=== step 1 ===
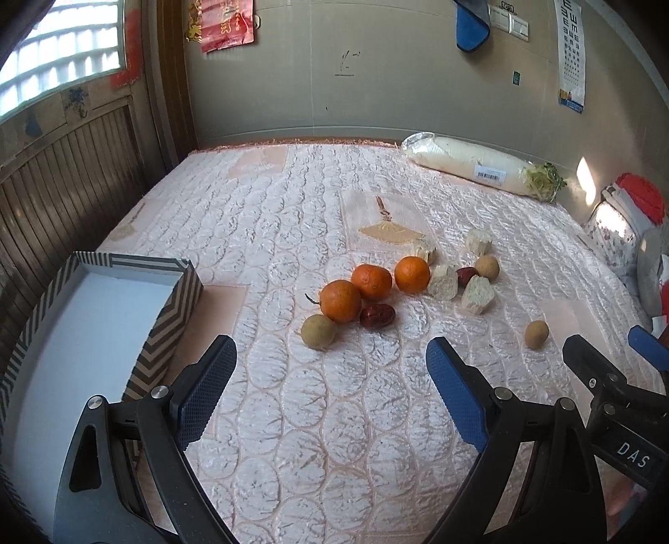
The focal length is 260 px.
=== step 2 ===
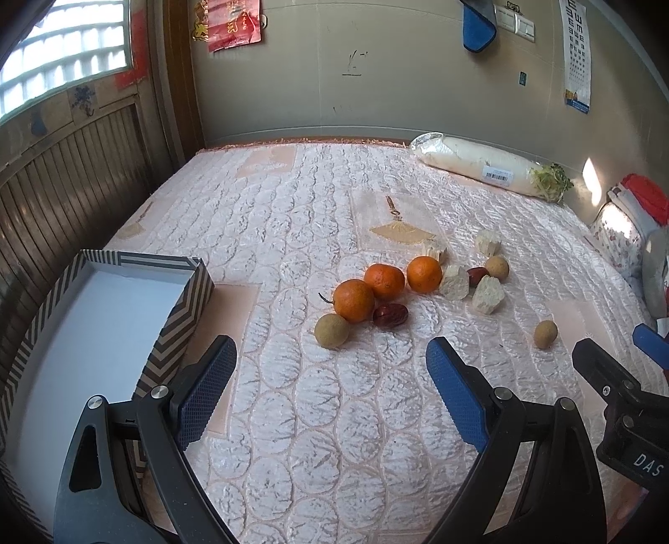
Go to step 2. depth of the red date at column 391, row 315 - 186 millimetres.
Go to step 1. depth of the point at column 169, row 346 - 167 millimetres.
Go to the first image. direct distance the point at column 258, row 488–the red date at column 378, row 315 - 148 millimetres.
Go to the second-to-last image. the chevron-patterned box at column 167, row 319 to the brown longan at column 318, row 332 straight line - 116 millimetres.
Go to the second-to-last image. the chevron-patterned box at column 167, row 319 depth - 166 millimetres.
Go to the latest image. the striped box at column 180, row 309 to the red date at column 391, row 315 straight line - 159 millimetres.
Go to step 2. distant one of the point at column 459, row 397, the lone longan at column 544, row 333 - The lone longan at column 544, row 333.
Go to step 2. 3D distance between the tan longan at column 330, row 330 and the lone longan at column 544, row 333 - 189 millimetres.
